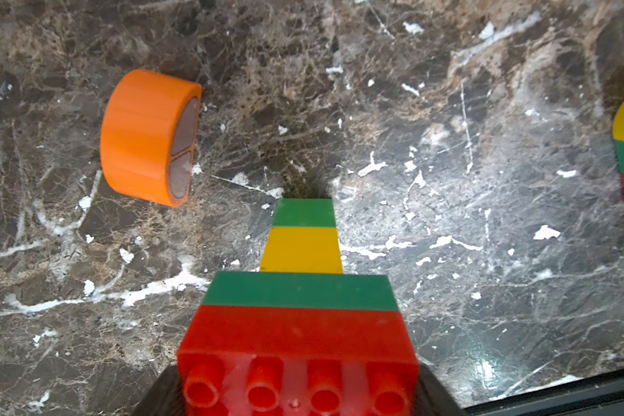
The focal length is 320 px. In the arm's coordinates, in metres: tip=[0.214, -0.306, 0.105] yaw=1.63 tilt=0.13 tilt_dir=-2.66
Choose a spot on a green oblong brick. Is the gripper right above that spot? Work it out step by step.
Green oblong brick: pixel (237, 288)
Going straight down, the gripper lands at: (293, 385)
Offset right in the picture ≈ -0.020 m
Offset up in the picture ≈ 0.017 m
Picture right, in the arm's axes = (cos(yaw), sin(yaw)) = (cos(1.63), sin(1.63)) = (-0.059, 0.998)
Picture up, in the arm's axes = (-sin(yaw), cos(yaw)) = (-0.998, -0.059)
Move = offset right · picture right + offset up · picture up = -0.020 · (-0.059, 0.998) + 0.017 · (-0.998, -0.059) = (-0.016, -0.021) m
Goal = tip + move = (0.214, -0.306) + (-0.016, -0.021) = (0.198, -0.327) m
Distance to move = √((-0.016)² + (-0.021)²) = 0.026 m
Lined up (within 0.02 m)? 0.026 ≥ 0.02, so no
